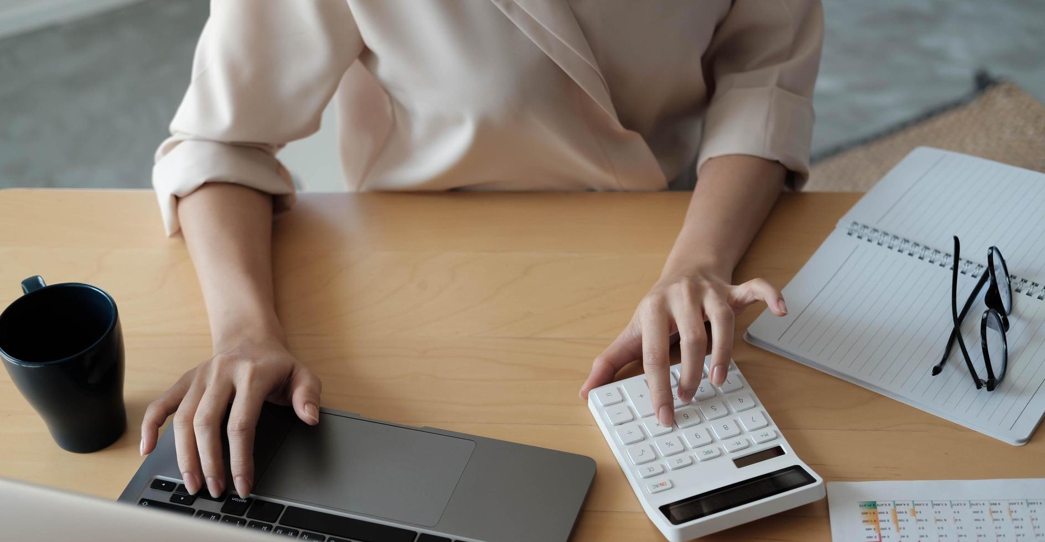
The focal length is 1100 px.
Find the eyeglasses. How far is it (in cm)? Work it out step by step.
Pixel: (987, 321)
Opposite edges: (978, 389), (988, 249)
Size in pixels = √((988 − 978)² + (389 − 249)²) = 140 px
True size ≈ 10.1 cm
Distance from the camera = focal length × true size / size in pixels = 1100 × 10.1 / 140 = 79.4 cm
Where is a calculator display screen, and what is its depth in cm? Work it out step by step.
Pixel: (736, 494)
Opposite edges: (665, 516), (808, 473)
Size in pixels = √((808 − 665)² + (516 − 473)²) = 149 px
True size ≈ 9.4 cm
Distance from the camera = focal length × true size / size in pixels = 1100 × 9.4 / 149 = 69.4 cm
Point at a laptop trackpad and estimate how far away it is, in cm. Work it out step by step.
Pixel: (367, 468)
Opposite edges: (269, 464), (461, 472)
Size in pixels = √((461 − 269)² + (472 − 464)²) = 192 px
True size ≈ 12.8 cm
Distance from the camera = focal length × true size / size in pixels = 1100 × 12.8 / 192 = 73.3 cm
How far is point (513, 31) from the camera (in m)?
0.903
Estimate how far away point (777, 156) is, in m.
0.943
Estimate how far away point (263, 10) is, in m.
0.890
